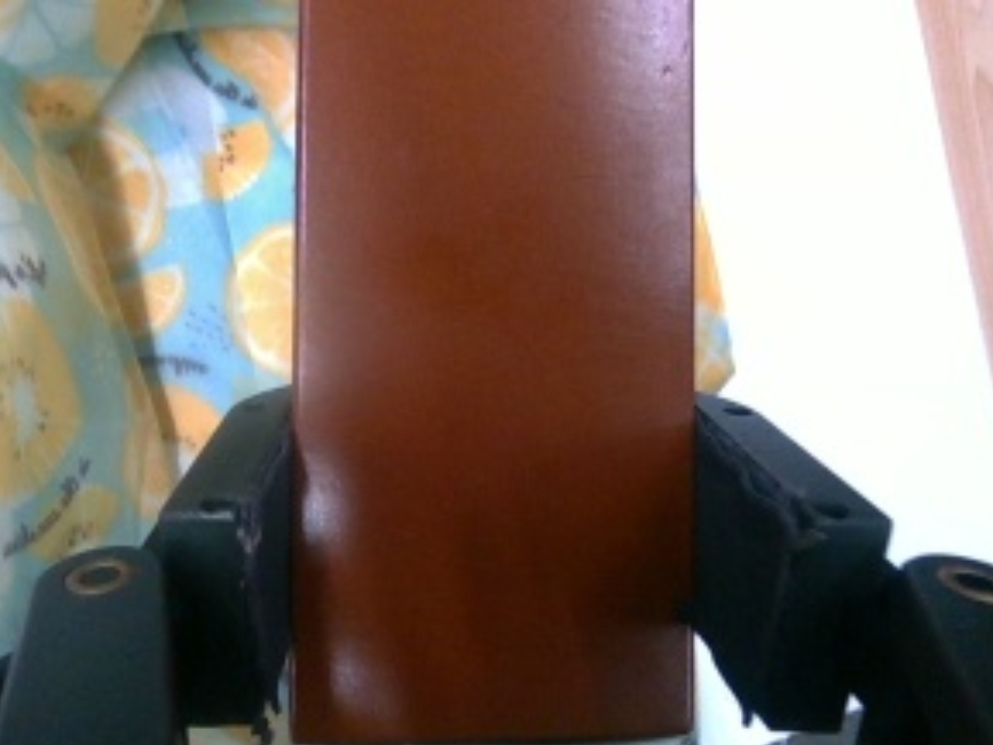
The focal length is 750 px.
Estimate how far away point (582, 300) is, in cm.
8.8
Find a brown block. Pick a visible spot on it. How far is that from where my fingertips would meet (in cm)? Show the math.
Where the fingertips would meet: at (470, 454), depth ≈ 11.2 cm
Brown block: at (496, 396), depth ≈ 8.8 cm
Forward = object depth - fingertip depth = 8.8 - 11.2 = -2.4 cm
Right of the fingertips ≈ 0.1 cm
Down from the fingertips ≈ -0.8 cm
Distance = √(forward² + right² + down²) = √((-2.4)² + 0.1² + (-0.8)²) = 2.5 cm
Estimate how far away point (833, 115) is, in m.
0.30
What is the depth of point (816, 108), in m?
0.30
